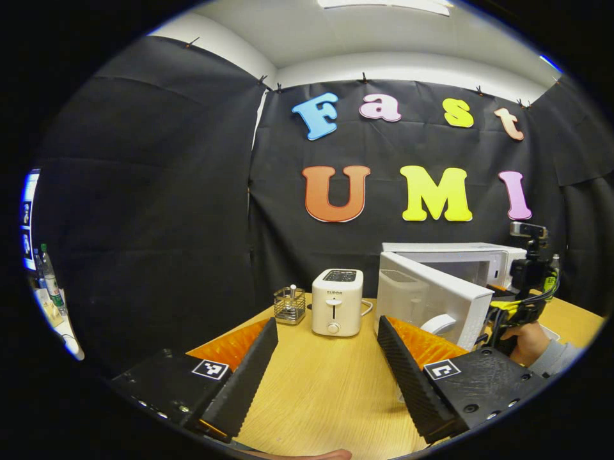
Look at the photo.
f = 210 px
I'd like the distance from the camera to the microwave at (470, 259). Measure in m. About 0.363 m.
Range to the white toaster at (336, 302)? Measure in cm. About 42.6 cm.
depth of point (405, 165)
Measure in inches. About 32.4 in.
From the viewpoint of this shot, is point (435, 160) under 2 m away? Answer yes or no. Yes.
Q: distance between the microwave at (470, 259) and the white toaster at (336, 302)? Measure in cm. About 34.0 cm.
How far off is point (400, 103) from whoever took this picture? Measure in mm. About 838 mm.
